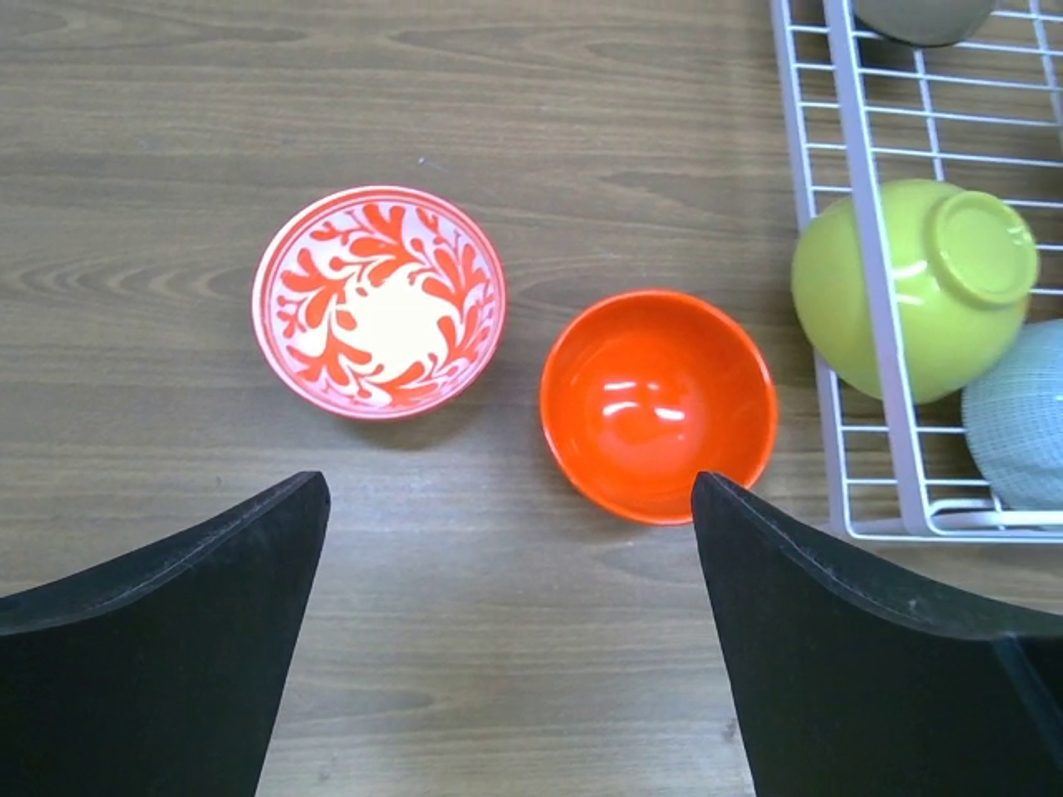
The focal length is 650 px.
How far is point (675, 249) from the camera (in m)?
0.382
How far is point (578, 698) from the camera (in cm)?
31.8
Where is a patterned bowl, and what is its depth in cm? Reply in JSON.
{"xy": [377, 298], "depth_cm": 34.0}
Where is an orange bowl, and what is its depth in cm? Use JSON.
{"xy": [655, 391], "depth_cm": 33.1}
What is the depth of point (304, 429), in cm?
33.6
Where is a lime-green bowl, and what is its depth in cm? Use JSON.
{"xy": [960, 248], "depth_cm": 27.2}
